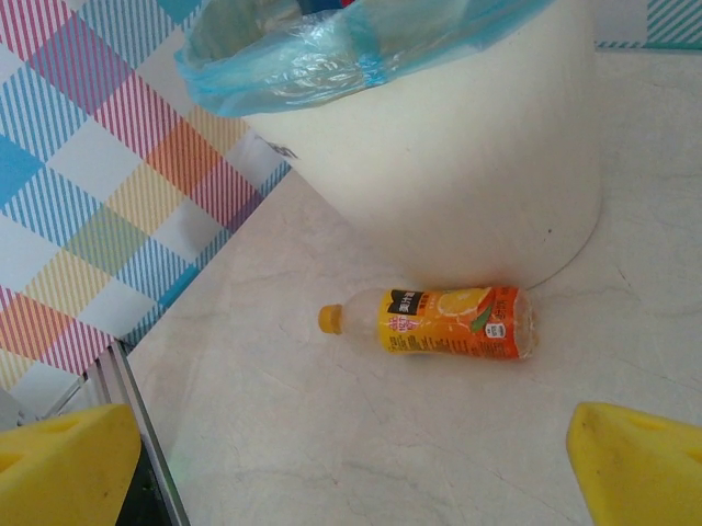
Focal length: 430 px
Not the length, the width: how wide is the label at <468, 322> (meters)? Probably around 0.052 m.
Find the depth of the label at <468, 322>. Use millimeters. 342 mm or so.
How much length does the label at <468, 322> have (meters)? close to 0.115 m
